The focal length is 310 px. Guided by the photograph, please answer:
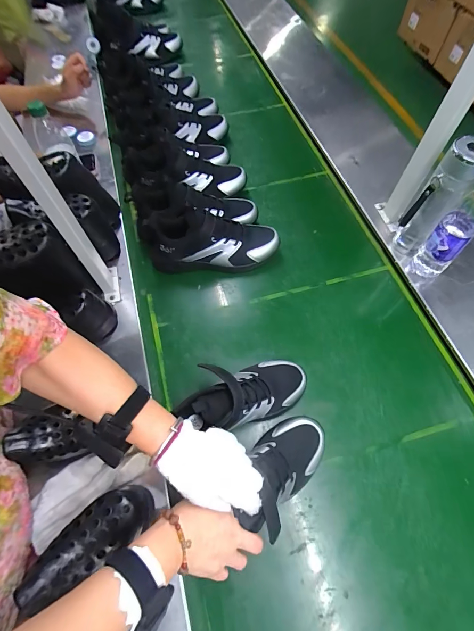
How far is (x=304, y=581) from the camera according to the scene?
47.4cm

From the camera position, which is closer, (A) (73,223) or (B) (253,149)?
(A) (73,223)

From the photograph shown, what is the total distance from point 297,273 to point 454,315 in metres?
0.337

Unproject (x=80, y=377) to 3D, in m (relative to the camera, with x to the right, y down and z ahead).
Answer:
(-0.170, 0.067, 0.344)

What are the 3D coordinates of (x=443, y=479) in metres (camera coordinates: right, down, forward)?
(0.343, 0.272, 0.527)

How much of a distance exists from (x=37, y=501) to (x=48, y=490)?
0.020m

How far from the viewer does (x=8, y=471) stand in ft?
1.343

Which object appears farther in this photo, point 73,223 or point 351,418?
point 351,418

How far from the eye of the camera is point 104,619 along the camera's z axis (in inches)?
10.88

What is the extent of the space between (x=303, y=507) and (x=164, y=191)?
0.654 m

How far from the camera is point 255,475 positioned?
1.279 feet

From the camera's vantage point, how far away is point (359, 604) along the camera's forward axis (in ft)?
1.523

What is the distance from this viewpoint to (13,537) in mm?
379

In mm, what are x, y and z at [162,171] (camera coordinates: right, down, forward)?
(-164, -318, 682)

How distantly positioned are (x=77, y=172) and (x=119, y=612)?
0.691 m

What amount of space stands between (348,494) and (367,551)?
7.7 cm

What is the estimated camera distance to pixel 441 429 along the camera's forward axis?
0.559 m

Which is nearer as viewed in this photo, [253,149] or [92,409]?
[92,409]

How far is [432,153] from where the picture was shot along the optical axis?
0.598 meters

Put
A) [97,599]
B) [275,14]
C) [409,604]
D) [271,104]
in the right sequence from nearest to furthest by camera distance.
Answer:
1. [97,599]
2. [409,604]
3. [271,104]
4. [275,14]

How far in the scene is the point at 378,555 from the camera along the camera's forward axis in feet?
1.593

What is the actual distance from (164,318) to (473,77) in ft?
2.221

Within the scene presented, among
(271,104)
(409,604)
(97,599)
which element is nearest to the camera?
(97,599)
